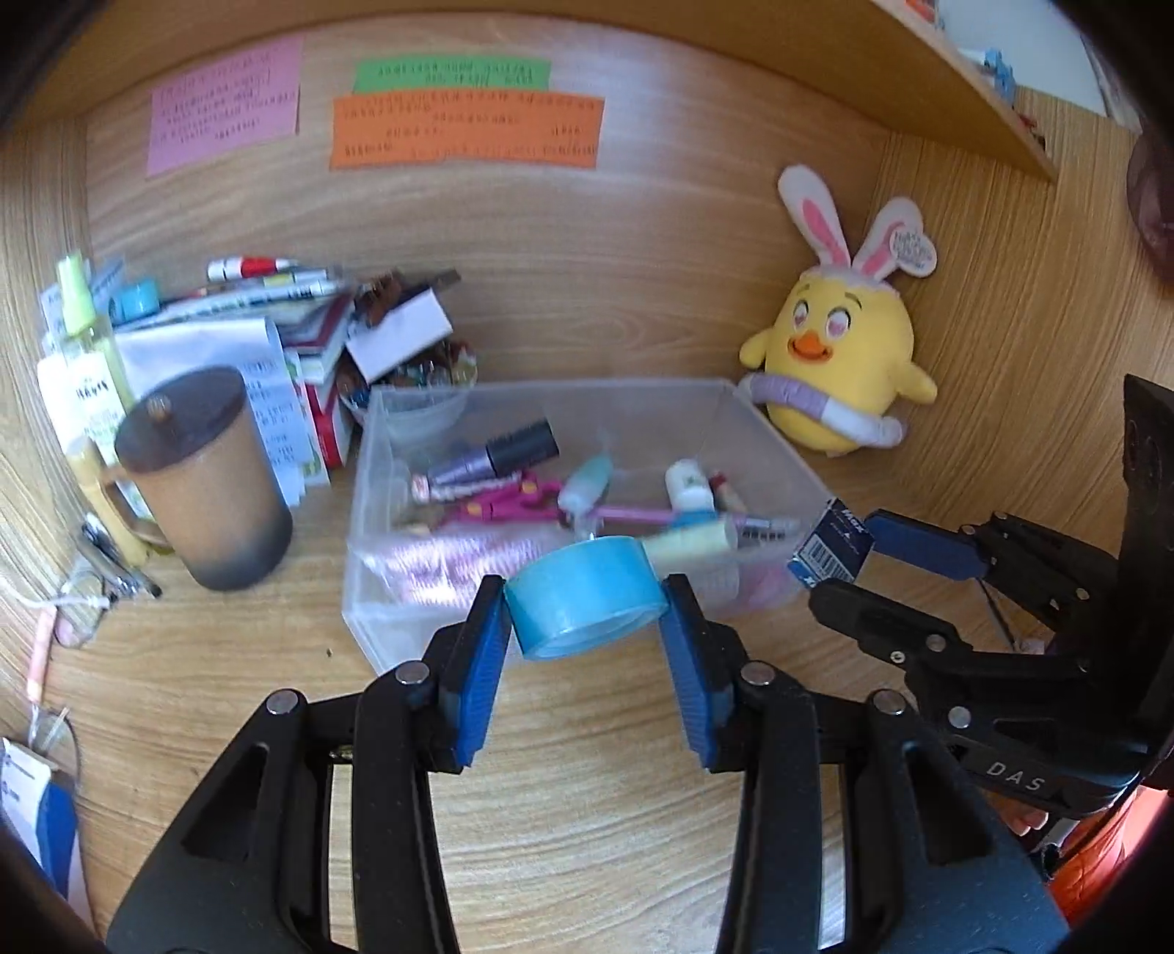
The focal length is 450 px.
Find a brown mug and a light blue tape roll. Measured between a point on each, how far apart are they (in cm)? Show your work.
Brown mug: pixel (210, 485), depth ≈ 16.8 cm
Light blue tape roll: pixel (588, 594), depth ≈ 9.5 cm
Offset across the image ≈ 19.1 cm
Depth offset = 16.8 - 9.5 = 7.3 cm
Total distance = √(offset across the image² + depth offset²) = √(19.1² + 7.3²) = 20.4 cm
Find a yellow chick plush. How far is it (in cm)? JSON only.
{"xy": [837, 349], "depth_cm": 33.0}
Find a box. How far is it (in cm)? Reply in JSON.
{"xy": [650, 422], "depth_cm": 33.1}
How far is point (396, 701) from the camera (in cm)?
6.8
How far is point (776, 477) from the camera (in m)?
0.282
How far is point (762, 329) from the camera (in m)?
0.449
